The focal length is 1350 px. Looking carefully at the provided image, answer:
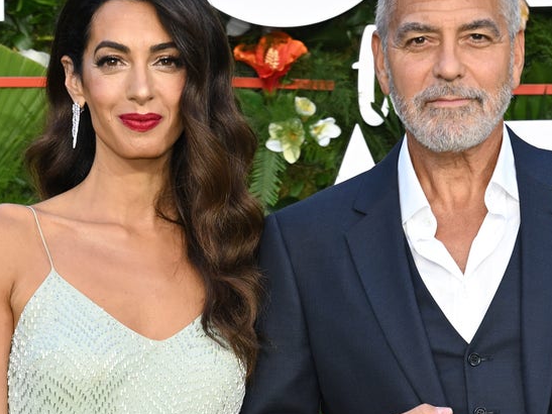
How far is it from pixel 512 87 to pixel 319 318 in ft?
1.79

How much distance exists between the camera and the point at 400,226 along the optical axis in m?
2.39

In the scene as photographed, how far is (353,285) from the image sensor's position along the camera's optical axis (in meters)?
2.38

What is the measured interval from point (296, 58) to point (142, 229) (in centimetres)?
129

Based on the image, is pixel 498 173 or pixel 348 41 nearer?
pixel 498 173

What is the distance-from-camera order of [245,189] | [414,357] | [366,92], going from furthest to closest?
[366,92]
[245,189]
[414,357]

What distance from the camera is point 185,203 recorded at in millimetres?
2615

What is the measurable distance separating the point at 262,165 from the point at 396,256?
1.43 m

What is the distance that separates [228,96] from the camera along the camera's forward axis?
8.56ft

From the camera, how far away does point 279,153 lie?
3.76 meters

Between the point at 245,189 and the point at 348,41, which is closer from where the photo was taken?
the point at 245,189

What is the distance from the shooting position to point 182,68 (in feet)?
8.30

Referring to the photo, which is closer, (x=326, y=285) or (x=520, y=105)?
(x=326, y=285)

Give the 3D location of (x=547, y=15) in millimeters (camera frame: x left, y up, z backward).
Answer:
(-771, 544, -3823)

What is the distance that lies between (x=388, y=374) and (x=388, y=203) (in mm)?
322

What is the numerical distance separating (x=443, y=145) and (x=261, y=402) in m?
0.57

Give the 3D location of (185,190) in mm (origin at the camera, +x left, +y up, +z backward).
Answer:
(175, 32, -2620)

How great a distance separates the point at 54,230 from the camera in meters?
2.50

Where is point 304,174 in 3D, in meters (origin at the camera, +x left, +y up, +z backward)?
(-0.08, 0.09, -3.87)

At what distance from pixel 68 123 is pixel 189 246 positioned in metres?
0.35

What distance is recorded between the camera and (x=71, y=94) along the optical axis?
2.60 meters

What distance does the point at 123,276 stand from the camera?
2.50 meters

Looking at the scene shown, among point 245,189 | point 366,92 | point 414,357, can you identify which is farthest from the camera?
point 366,92
